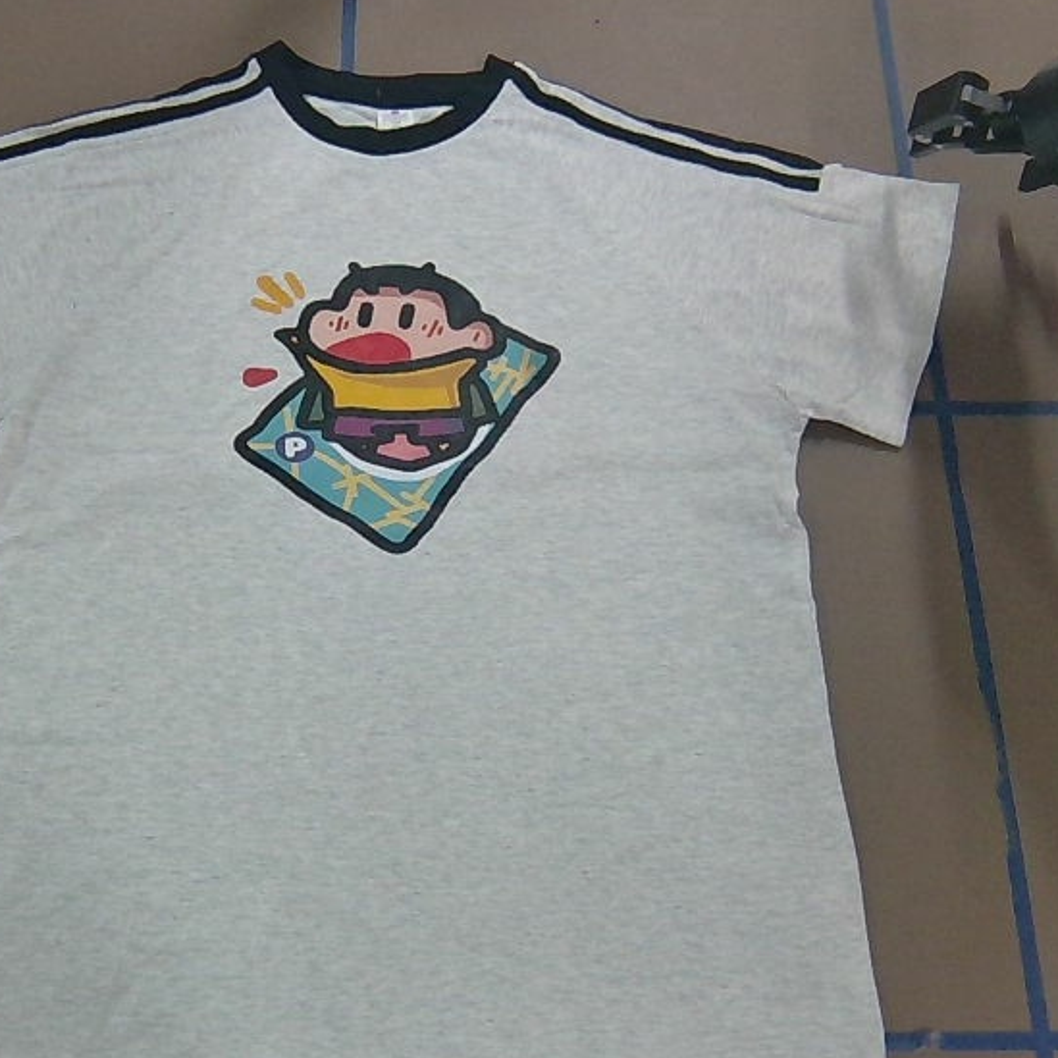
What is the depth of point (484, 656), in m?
0.835
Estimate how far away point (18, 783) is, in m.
0.803
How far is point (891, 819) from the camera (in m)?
0.803
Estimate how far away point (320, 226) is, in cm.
94.4
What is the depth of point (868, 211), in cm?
95.3
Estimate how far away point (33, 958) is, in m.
0.769
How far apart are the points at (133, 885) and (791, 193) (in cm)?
64.8
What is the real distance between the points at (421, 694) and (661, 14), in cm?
56.8
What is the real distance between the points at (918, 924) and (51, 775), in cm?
51.9
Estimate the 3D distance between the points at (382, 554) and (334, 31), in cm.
42.5
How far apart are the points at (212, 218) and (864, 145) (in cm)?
47.5
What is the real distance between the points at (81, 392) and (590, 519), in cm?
34.7
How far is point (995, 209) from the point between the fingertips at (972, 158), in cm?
5.7
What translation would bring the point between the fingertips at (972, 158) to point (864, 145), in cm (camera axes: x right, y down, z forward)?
-5.3, -2.8, 5.9
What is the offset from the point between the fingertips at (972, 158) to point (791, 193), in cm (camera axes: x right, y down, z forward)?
-11.4, 1.5, 3.3
